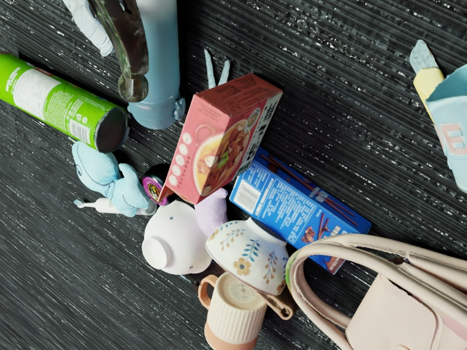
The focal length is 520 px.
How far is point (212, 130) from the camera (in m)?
0.506
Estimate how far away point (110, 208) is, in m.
0.867
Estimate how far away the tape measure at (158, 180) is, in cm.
73.1
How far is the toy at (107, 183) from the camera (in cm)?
79.5
